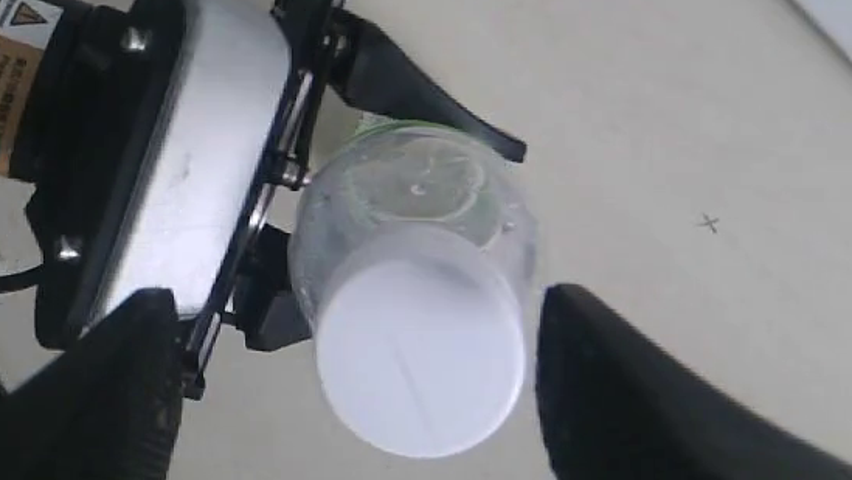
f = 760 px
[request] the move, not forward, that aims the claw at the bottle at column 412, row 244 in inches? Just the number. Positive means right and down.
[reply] (+0.4, -0.1)
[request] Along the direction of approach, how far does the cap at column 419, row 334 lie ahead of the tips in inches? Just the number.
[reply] 0.6
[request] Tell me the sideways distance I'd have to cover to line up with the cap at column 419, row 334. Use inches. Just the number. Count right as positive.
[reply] +0.4
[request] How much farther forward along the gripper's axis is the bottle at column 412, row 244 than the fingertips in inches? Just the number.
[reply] 1.1
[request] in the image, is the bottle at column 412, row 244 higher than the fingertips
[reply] yes
